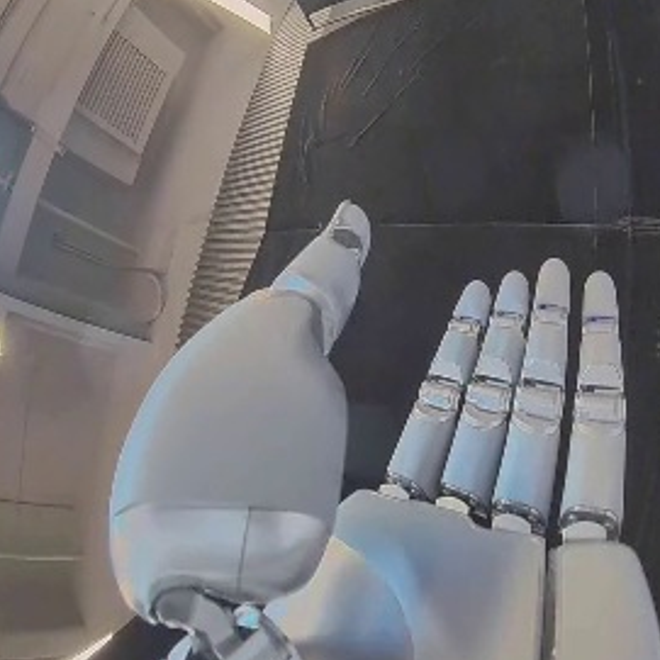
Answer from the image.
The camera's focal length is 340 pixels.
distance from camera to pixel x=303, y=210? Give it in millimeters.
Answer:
Pixel x=303, y=210 sits about 1007 mm away.
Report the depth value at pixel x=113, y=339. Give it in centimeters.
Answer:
Its depth is about 165.0 cm.
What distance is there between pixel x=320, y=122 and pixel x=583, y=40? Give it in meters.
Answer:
0.833 m
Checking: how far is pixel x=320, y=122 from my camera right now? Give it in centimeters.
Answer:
Close to 104.0 cm.
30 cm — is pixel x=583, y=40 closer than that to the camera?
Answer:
No
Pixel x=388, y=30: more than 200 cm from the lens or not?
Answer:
No
